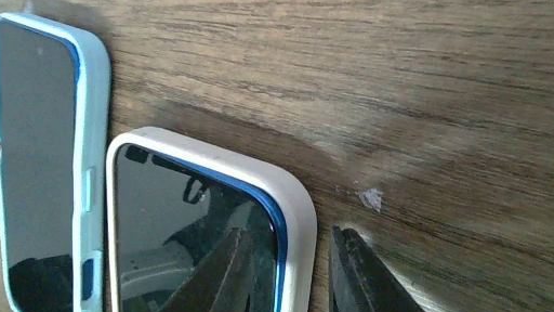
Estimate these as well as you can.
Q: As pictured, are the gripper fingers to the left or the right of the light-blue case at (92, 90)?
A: Right.
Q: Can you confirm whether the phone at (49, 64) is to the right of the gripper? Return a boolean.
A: False
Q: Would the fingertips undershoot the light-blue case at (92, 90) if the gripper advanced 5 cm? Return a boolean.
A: True
